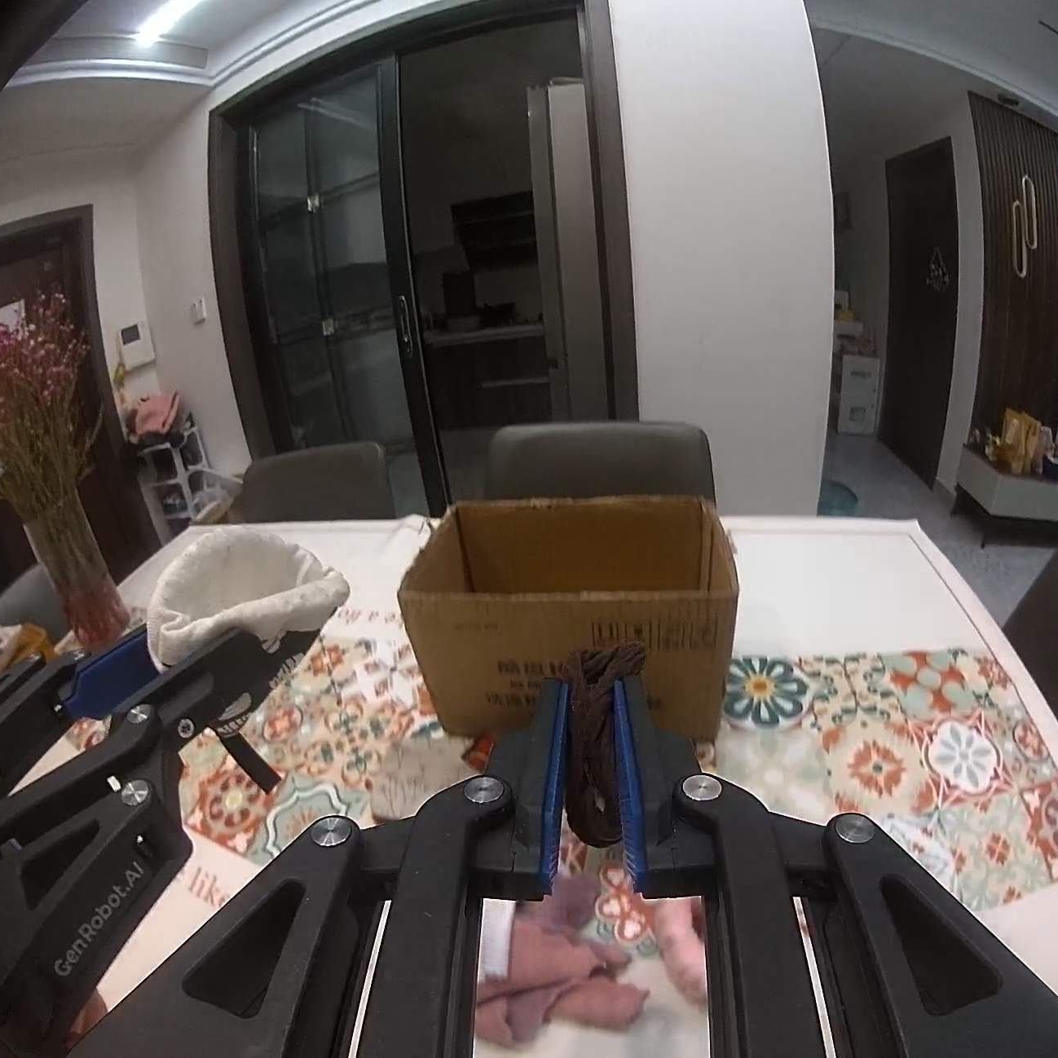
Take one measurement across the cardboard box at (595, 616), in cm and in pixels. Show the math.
Real size: about 22.2 cm
Opposite edges: (401, 613), (735, 619)
Size in pixels = sqrt((735 - 401)^2 + (619 - 613)^2) = 334 px
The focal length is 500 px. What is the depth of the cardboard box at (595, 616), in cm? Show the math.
Distance = focal length * real size / size in pixels = 500 * 22.2 / 334 = 33.2 cm
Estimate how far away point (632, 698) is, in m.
0.106
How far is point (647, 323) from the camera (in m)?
1.312
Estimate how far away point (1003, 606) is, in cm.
148.8
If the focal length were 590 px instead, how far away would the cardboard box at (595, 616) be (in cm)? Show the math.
Distance = focal length * real size / size in pixels = 590 * 22.2 / 334 = 39.2 cm
